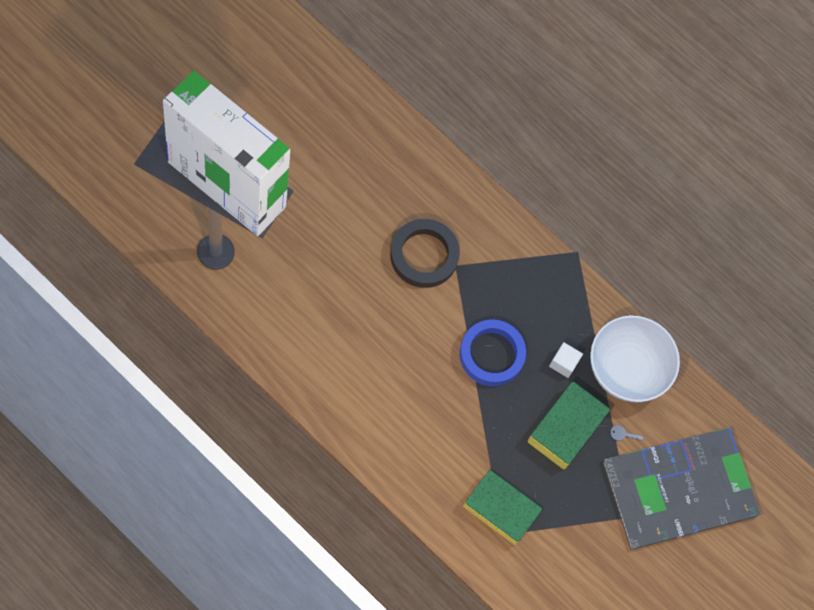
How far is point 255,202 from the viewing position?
2347 millimetres

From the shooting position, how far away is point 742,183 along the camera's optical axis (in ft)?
12.523

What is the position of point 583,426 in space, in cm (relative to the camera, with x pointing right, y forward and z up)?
(27.7, 268.7, -19.0)

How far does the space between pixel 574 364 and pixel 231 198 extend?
64.9cm

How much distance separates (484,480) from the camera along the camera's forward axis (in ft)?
8.703

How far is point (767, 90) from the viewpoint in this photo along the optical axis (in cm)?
390.2

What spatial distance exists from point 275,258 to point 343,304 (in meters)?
0.134

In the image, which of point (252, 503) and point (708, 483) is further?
point (708, 483)

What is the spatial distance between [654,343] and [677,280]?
98.6 centimetres

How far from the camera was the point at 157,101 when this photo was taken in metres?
2.846

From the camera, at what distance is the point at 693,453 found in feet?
8.916

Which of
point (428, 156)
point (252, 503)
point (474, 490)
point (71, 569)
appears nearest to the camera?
point (252, 503)

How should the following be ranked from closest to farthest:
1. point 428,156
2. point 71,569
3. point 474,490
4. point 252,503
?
point 252,503 → point 474,490 → point 428,156 → point 71,569

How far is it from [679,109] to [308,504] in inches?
48.61

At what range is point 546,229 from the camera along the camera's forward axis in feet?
9.307

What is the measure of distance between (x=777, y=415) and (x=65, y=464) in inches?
58.41

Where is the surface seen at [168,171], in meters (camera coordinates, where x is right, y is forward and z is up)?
(-0.343, 2.476, 0.193)

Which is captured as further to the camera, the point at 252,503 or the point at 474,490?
the point at 474,490

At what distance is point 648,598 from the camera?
8.685 ft

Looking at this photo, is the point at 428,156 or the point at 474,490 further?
the point at 428,156

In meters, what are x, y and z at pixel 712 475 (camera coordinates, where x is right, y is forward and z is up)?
(0.482, 2.708, -0.269)

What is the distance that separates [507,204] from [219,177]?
636mm

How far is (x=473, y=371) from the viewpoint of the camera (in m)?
2.716
